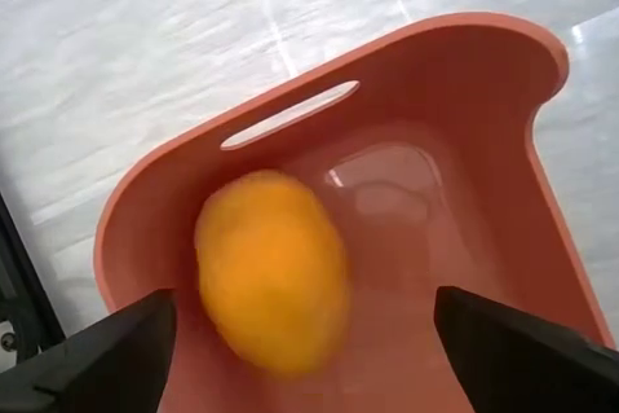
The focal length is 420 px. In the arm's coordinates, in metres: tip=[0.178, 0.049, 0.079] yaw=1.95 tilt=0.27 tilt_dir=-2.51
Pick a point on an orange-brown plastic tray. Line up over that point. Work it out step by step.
Orange-brown plastic tray: pixel (520, 194)
Where the gripper would land: (301, 282)
Offset right in the picture ~ 0.076 m
Offset up in the picture ~ 0.030 m
Picture right, in the arm's axes = (cos(yaw), sin(yaw)) = (cos(1.95), sin(1.95)) = (-0.370, 0.929)
Picture up, in the arm's axes = (-sin(yaw), cos(yaw)) = (-0.929, -0.370)
Move = offset right * picture right + offset up * picture up = 0.076 * (-0.370, 0.929) + 0.030 * (-0.929, -0.370) = (-0.056, 0.060) m
Goal = tip + move = (0.178, 0.049) + (-0.056, 0.060) = (0.122, 0.109) m
Distance to move = sqrt((-0.056)**2 + 0.060**2) = 0.082 m
Already lined up (within 0.02 m)? 0.082 >= 0.02, so no
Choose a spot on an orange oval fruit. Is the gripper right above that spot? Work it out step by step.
Orange oval fruit: pixel (272, 271)
Where the gripper would land: (301, 282)
Offset right in the picture ~ -0.009 m
Offset up in the picture ~ 0.004 m
Picture right, in the arm's axes = (cos(yaw), sin(yaw)) = (cos(1.95), sin(1.95)) = (-0.370, 0.929)
Picture up, in the arm's axes = (-sin(yaw), cos(yaw)) = (-0.929, -0.370)
Move = offset right * picture right + offset up * picture up = -0.009 * (-0.370, 0.929) + 0.004 * (-0.929, -0.370) = (0.000, -0.010) m
Goal = tip + move = (0.178, 0.049) + (0.000, -0.010) = (0.178, 0.039) m
Distance to move = sqrt(0.000**2 + (-0.010)**2) = 0.010 m
Lined up (within 0.02 m)? 0.010 < 0.02, so yes
